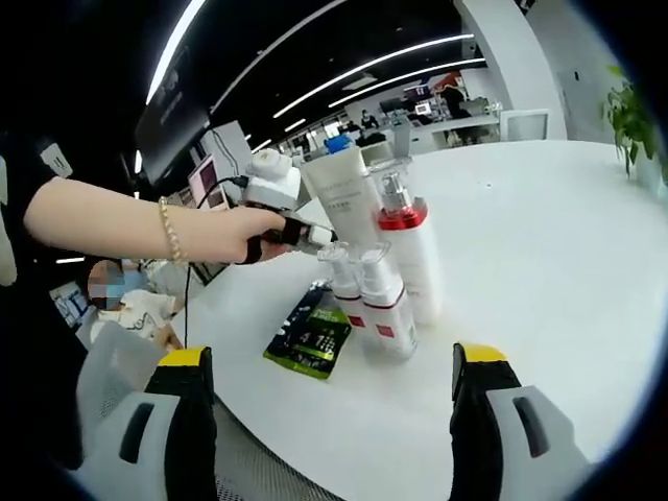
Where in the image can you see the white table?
(543, 262)

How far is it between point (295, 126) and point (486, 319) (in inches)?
227.51

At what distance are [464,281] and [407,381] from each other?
0.144 meters

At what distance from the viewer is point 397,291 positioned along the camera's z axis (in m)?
0.155

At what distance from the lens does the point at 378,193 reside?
17.1cm

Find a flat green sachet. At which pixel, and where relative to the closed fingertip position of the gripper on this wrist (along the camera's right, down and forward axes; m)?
(310, 339), offset (-0.037, 0.055, 0.133)

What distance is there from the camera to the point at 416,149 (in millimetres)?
1952

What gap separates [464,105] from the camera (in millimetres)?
2448

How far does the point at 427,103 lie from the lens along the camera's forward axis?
372.4 cm

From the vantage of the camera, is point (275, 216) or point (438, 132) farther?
point (438, 132)

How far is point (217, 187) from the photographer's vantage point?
0.723 meters

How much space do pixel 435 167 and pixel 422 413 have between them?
2.509ft

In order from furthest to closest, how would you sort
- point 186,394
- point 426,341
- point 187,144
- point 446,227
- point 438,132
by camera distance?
point 438,132 → point 187,144 → point 446,227 → point 426,341 → point 186,394

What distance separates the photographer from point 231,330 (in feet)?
1.163

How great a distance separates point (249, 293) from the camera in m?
0.448

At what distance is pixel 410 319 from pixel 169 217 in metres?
0.256

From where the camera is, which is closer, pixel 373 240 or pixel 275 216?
pixel 373 240

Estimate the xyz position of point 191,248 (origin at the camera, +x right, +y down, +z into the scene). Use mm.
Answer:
(-148, -3, 202)

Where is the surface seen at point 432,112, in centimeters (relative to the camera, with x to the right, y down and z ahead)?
(222.3, -304.5, 376.2)
